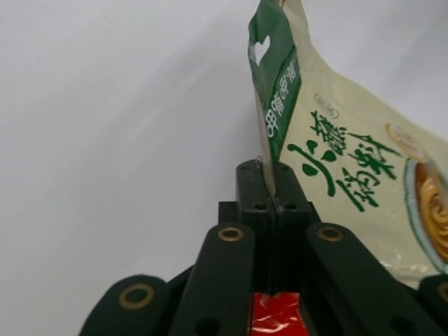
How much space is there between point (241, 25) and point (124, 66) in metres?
0.085

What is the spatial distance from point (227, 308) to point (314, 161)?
123 mm

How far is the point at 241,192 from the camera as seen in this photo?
0.094 metres

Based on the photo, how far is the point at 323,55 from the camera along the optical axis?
0.675ft

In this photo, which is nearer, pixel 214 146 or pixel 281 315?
pixel 281 315

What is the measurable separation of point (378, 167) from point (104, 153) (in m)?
0.153

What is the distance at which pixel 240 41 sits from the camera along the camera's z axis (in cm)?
20.7

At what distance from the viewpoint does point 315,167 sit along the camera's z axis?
0.161m

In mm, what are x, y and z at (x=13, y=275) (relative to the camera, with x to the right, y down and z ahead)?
(-102, 52, 148)

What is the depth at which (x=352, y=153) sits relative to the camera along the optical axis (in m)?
0.167

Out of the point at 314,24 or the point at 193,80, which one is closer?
the point at 193,80

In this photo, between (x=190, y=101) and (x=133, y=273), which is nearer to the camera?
(x=133, y=273)

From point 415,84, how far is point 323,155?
9.7cm

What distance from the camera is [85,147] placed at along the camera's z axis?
173 millimetres

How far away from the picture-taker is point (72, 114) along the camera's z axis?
181 millimetres

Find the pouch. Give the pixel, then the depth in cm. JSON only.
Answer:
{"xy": [354, 174], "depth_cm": 16.2}

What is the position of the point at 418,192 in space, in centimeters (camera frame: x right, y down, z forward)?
(10.5, 1.3, 16.2)

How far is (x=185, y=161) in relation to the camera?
0.173 m
